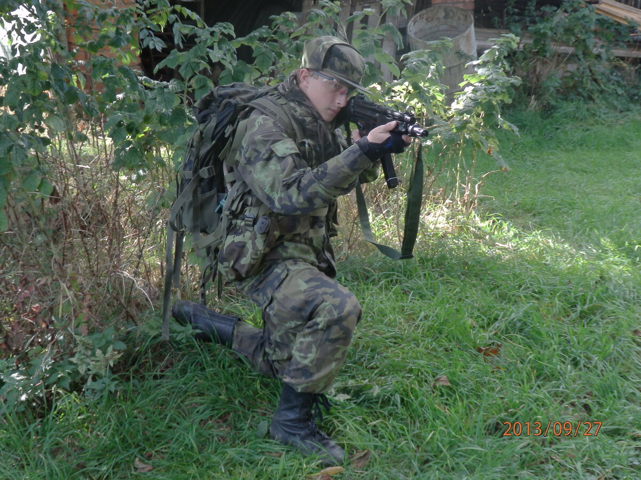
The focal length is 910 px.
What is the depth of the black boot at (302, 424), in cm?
286.0
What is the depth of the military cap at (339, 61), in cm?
260.0
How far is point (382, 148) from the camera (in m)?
2.44
